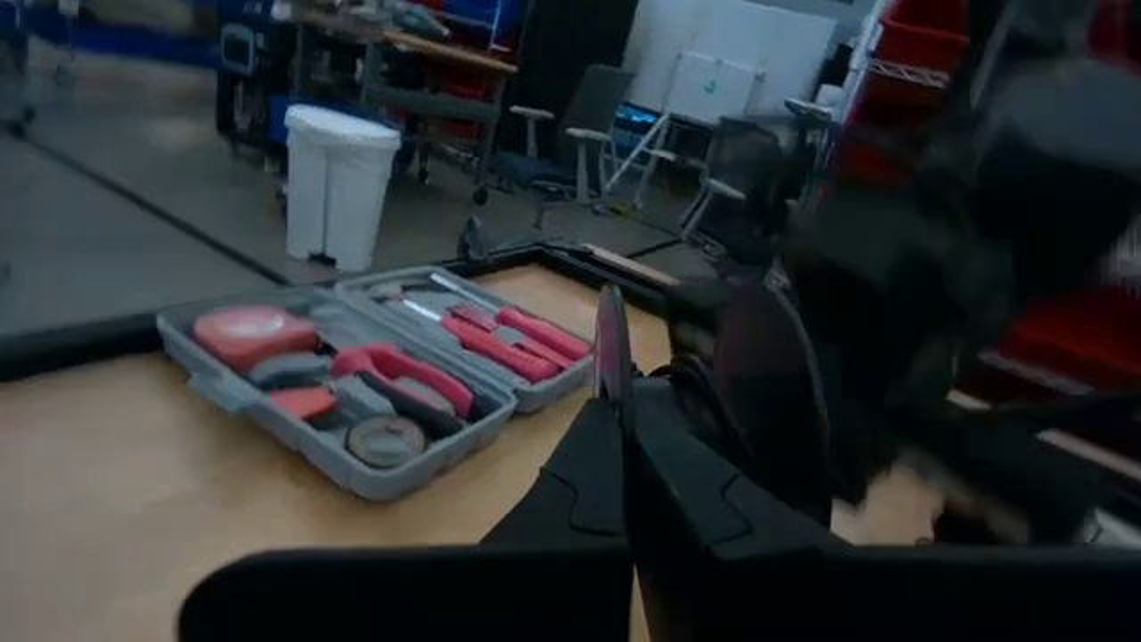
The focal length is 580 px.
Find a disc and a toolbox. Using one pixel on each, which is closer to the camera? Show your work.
Disc: at (385, 439), depth: about 31.2 cm
Toolbox: at (441, 295), depth: about 50.8 cm
Compare the depths: 31.2 < 50.8
Closer: disc
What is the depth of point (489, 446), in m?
0.36
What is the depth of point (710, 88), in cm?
455.6
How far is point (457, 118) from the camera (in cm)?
357.6
